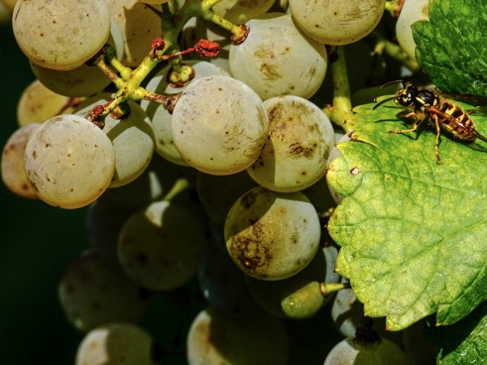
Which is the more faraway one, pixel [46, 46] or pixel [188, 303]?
Pixel [188, 303] is the farther one.
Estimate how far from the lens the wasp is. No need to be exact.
It's about 18 cm away.
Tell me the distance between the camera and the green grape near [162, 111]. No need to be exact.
That's 18 cm.
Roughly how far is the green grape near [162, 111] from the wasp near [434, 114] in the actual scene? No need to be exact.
Estimated: 4 cm.
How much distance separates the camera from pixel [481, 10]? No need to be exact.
Approximately 18 cm.
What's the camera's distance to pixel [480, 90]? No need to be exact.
That's 19 cm.
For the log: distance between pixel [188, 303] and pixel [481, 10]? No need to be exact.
That's roughly 8 cm.
